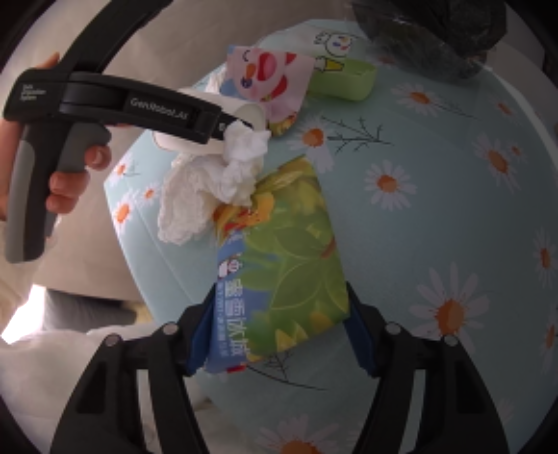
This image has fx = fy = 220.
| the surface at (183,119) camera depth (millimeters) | 89 |
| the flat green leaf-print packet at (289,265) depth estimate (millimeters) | 97 |
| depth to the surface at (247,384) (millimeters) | 116 |
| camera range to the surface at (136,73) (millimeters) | 323 |
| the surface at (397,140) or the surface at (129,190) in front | surface at (397,140) |
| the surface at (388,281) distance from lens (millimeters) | 116 |
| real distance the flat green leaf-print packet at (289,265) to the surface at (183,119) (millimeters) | 89 |
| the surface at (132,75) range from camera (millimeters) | 320 |
